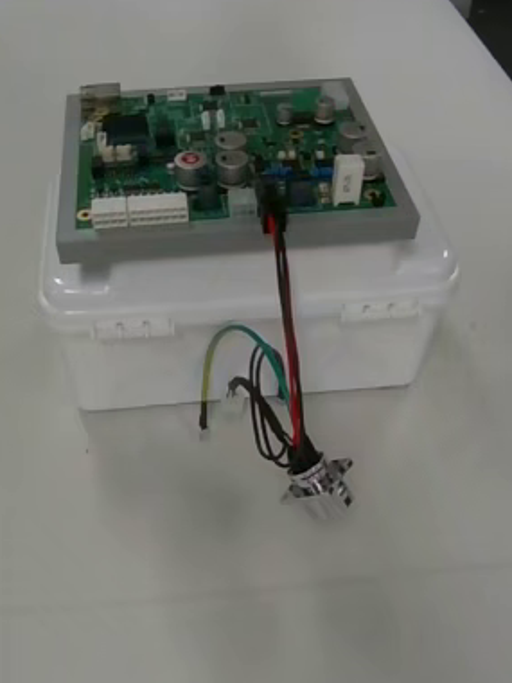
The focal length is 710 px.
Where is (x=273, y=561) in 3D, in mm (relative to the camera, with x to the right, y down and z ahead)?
(10, 128, 402)

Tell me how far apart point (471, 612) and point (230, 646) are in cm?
13.5

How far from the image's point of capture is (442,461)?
1.498 ft

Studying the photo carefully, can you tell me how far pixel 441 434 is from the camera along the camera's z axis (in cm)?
47.2

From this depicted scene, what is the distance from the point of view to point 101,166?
41.4 cm

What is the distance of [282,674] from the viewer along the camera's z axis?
35.6cm

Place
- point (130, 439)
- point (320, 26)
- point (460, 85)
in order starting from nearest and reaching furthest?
1. point (130, 439)
2. point (460, 85)
3. point (320, 26)

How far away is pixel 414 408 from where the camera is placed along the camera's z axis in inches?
19.17

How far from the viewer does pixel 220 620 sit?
14.75 inches

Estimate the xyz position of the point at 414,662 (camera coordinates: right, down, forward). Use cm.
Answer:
(8.4, 17.0, 36.2)

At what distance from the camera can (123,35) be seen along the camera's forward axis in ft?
2.953

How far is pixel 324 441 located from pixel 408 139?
40.1 centimetres

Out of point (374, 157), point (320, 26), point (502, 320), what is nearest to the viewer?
point (374, 157)

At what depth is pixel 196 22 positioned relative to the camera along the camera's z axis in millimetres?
930

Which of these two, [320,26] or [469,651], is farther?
[320,26]

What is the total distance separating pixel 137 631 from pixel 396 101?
63.7cm

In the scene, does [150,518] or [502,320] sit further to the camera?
[502,320]

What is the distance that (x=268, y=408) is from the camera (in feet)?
1.261

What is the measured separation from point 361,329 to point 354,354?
2.3 centimetres

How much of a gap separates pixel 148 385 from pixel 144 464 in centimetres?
5.1

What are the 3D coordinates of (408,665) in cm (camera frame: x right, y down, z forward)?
(8.1, 17.2, 36.1)

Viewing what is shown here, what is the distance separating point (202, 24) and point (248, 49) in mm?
92

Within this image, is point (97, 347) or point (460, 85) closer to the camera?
point (97, 347)
